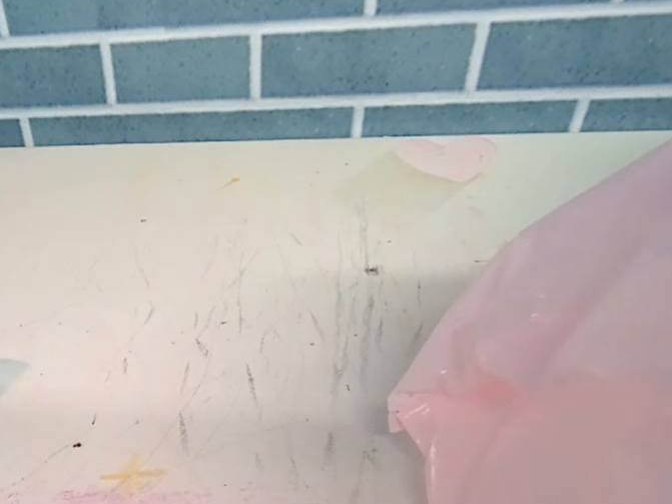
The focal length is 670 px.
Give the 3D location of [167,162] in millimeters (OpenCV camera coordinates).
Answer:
(-103, -49, 414)

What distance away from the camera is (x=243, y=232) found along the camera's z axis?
357 mm

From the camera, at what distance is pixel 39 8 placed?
42.2cm

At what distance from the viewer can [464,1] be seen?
1.448ft

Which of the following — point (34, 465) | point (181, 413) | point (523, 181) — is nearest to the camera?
point (34, 465)

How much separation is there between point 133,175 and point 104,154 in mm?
33

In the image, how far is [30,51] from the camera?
0.434 meters

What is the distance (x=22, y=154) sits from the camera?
1.381 ft

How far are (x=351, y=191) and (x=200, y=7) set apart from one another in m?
0.143

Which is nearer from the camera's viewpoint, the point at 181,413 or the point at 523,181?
the point at 181,413

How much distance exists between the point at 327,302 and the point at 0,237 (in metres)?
0.181

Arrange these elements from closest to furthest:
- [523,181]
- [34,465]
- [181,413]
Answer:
[34,465] → [181,413] → [523,181]

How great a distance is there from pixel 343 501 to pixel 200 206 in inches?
7.64

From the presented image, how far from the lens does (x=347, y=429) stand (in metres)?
0.255

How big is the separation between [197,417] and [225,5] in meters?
0.261

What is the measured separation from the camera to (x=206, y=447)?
0.241 meters

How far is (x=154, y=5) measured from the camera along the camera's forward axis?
1.404 ft

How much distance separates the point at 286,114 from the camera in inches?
18.37

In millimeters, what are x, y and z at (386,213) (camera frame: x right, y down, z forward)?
(21, -14, 374)

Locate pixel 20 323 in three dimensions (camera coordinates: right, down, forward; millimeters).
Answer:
(-147, 28, 293)

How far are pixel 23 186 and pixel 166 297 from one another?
142 mm
